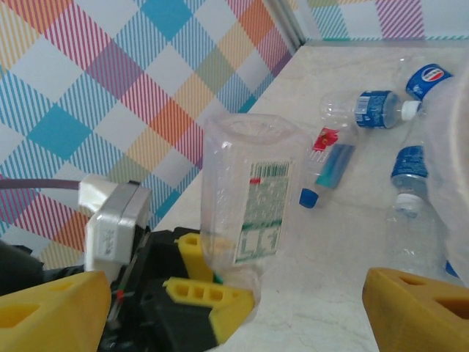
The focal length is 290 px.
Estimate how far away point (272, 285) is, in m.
0.47
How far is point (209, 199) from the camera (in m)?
0.18
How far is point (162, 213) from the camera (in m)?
0.80
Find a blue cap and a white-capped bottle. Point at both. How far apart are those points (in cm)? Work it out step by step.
Blue cap: pixel (308, 198), depth ~ 47.0 cm
White-capped bottle: pixel (375, 109), depth ~ 46.4 cm
Gap in the image plane ~ 18.0 cm
Depth gap = 47.0 - 46.4 = 0.6 cm
Distance = sqrt(gap in the image plane**2 + depth gap**2) = sqrt(18.0**2 + 0.6**2) = 18.0 cm
